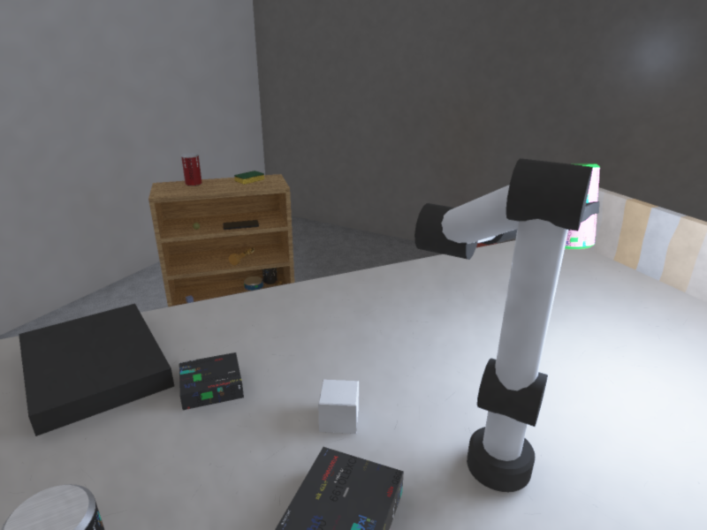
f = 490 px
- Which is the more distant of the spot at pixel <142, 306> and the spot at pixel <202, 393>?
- The spot at pixel <142, 306>, by depth.
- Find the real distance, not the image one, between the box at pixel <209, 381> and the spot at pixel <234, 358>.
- It's about 5.8 centimeters.
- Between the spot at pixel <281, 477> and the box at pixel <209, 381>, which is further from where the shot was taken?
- That would be the box at pixel <209, 381>.
